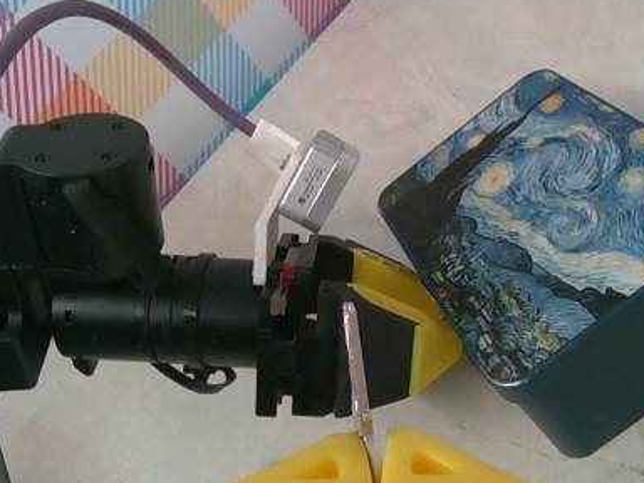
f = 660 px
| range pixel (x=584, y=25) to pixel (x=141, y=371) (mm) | 473 |
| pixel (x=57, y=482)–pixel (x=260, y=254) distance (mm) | 366 |
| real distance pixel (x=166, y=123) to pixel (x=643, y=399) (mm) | 693 |
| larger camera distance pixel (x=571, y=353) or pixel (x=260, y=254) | pixel (x=260, y=254) |
